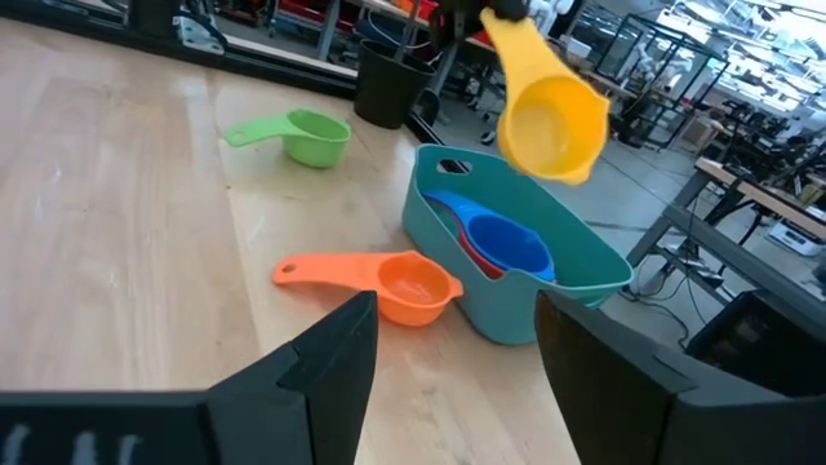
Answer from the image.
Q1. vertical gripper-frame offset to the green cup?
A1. According to the wrist camera, the green cup sits relative to the claw's center line at 0.4 cm up.

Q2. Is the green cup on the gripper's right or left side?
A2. Measured against the claw, the green cup lies left.

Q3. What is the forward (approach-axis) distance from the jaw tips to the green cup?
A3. The fingertips would draw level with the green cup after a forward move of 33.0 cm.

